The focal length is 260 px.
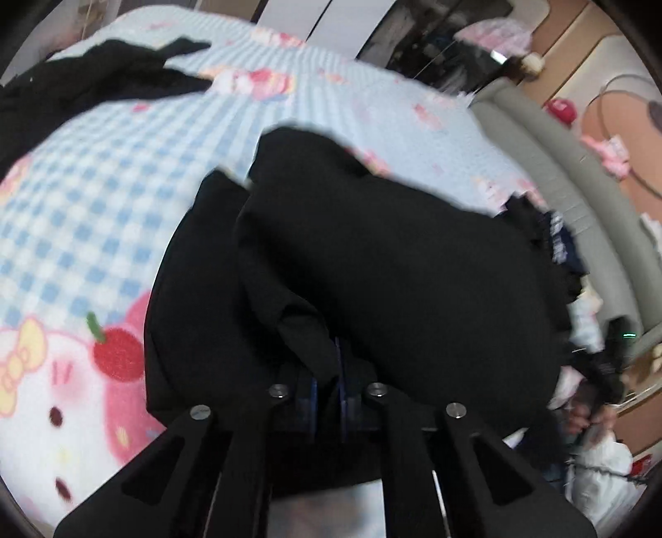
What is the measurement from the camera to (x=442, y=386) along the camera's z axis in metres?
0.097

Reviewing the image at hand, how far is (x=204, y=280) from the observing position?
0.486 ft

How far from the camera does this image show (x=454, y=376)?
0.321 feet

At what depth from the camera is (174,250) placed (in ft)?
0.519

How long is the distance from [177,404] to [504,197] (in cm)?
84.6

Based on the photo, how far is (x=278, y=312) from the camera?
0.105m

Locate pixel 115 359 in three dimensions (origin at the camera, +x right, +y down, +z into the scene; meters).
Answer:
(-0.140, 0.056, 0.119)

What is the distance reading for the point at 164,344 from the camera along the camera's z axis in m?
0.125

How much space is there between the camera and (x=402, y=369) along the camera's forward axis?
10.1 centimetres

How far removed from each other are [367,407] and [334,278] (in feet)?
0.174

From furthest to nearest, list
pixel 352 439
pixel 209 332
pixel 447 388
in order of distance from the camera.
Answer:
pixel 209 332 → pixel 447 388 → pixel 352 439

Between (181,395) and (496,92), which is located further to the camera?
(496,92)

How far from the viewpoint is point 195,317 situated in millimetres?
136

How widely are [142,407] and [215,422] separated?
10.4cm

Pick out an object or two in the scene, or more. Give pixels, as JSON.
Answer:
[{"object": "garment", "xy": [372, 269]}, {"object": "bed", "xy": [102, 186]}]

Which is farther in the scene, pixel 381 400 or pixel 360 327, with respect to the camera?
pixel 360 327

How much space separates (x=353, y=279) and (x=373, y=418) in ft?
0.183

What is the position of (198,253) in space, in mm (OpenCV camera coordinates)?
(-88, -14, 159)
